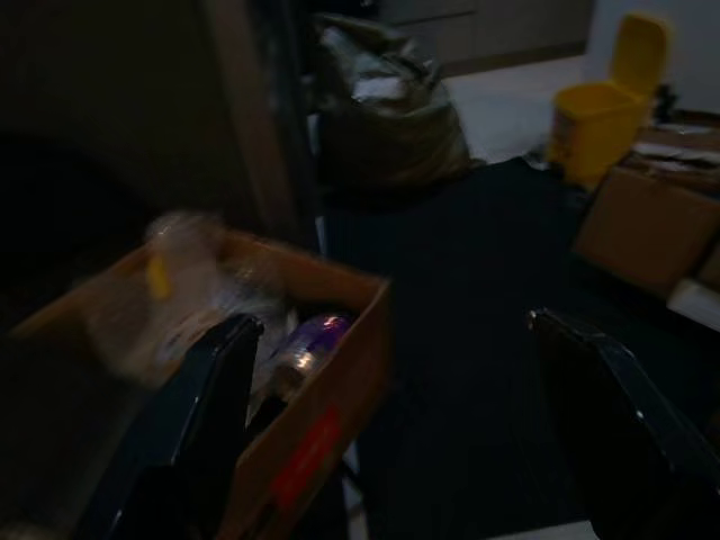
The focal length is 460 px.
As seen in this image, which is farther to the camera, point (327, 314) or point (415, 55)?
point (415, 55)

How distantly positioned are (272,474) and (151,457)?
0.35m

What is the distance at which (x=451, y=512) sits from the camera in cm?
81.8

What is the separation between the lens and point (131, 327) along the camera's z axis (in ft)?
1.65

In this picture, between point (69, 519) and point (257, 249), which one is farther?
point (257, 249)

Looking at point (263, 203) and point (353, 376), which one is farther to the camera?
point (263, 203)

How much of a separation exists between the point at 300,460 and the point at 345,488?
0.51 meters

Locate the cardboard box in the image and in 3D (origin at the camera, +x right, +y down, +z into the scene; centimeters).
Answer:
(325, 417), at (-3.7, 14.5, 44.0)

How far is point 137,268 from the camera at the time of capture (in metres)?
0.56

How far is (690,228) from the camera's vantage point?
0.97m

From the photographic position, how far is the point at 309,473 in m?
0.45

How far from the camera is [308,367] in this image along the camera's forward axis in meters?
0.43

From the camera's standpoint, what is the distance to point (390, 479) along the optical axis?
2.871 ft

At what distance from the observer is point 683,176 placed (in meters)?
0.99

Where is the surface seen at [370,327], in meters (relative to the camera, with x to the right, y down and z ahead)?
(0.006, 0.062, 0.466)

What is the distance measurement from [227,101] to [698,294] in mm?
1005

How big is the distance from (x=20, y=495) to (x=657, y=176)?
1.20 metres

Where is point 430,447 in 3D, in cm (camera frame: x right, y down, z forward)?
(13.1, 35.9, 91.3)
